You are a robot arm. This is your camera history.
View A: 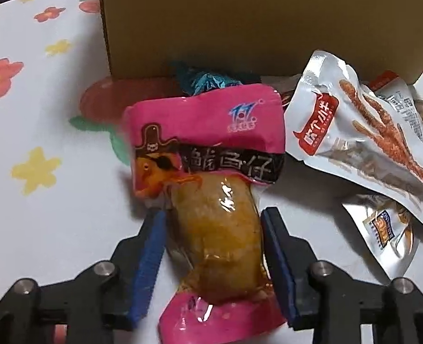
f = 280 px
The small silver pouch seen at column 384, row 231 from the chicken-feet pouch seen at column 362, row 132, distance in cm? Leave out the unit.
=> 5.8
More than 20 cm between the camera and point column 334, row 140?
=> Nope
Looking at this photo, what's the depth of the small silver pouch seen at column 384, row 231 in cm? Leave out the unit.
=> 13.4
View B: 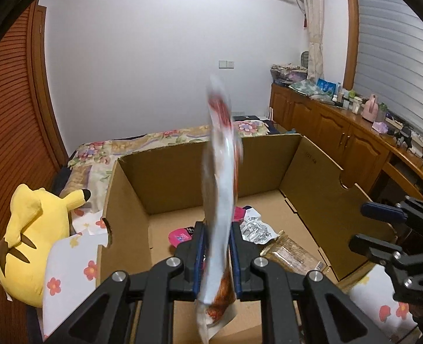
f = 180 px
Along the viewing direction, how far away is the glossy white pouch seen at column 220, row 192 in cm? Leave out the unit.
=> 9.0
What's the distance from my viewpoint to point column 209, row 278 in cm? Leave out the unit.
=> 8.0
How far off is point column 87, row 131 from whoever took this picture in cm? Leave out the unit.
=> 160.7
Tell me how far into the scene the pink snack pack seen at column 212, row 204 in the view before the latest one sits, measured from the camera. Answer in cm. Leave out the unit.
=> 10.7
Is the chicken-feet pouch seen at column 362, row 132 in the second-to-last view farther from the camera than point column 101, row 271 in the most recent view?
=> Yep
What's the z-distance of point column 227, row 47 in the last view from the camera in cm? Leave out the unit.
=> 152.4
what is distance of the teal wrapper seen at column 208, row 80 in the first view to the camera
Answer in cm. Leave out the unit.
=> 16.5
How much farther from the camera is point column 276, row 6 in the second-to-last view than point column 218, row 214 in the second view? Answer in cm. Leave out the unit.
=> 5.5
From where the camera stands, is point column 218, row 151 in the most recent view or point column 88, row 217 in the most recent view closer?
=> point column 218, row 151 in the most recent view
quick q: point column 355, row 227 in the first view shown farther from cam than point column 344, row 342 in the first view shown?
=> Yep
